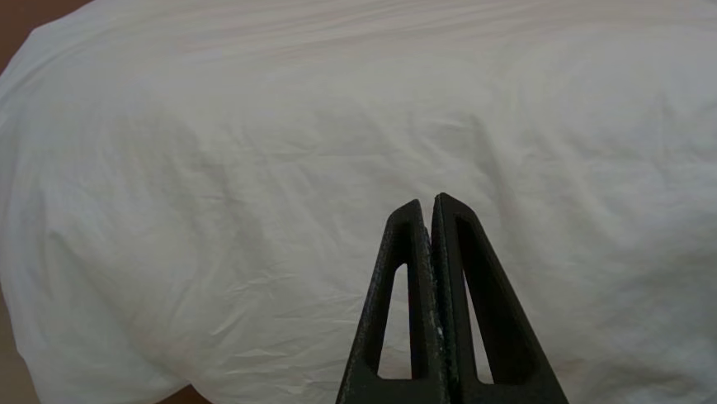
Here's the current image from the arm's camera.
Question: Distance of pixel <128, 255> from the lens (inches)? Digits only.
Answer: 25.5

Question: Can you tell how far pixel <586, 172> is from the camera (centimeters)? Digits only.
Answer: 54.1

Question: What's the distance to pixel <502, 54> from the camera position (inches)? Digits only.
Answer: 24.7

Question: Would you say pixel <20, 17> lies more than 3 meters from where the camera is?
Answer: nope

